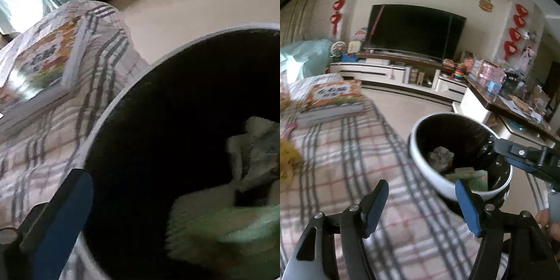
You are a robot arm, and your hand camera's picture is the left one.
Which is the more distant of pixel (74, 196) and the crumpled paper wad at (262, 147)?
crumpled paper wad at (262, 147)
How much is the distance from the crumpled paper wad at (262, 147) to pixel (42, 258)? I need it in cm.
22.7
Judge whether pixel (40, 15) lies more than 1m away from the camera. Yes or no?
yes
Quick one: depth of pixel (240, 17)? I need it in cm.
109.5
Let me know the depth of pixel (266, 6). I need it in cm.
104.0
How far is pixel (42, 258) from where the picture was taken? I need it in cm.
8.0
